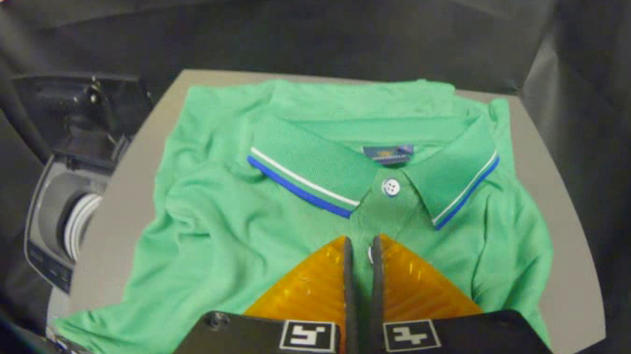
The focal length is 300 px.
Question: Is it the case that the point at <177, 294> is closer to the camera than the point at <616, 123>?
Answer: yes

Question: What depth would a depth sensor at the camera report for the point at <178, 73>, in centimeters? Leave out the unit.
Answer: 61.9

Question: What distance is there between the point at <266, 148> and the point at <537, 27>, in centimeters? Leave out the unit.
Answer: 60.7

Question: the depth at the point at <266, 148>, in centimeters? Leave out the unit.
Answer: 19.6

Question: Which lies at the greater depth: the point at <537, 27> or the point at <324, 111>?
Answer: point at <537, 27>

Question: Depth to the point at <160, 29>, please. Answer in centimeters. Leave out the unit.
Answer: 51.4

